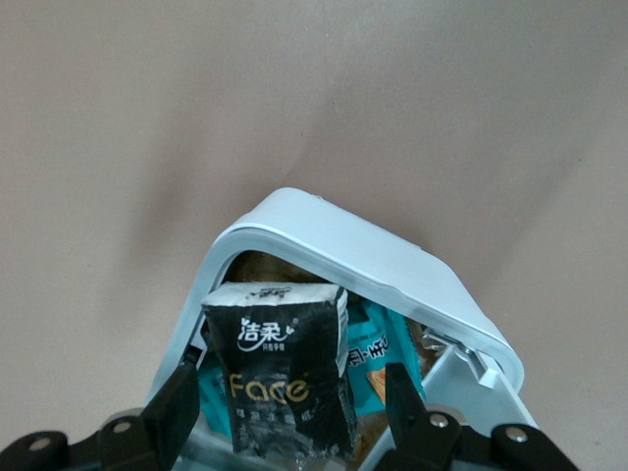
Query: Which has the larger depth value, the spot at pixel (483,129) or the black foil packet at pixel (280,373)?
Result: The spot at pixel (483,129).
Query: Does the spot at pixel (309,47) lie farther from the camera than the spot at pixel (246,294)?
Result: Yep.
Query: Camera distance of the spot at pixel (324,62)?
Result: 24.0 centimeters.
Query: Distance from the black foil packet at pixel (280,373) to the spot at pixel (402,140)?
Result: 17.1 centimeters.
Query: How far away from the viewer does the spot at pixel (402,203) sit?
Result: 26.4 centimeters.
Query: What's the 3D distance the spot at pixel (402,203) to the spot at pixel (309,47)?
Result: 11.8 centimeters.
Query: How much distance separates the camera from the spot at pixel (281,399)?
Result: 15.3 centimeters.
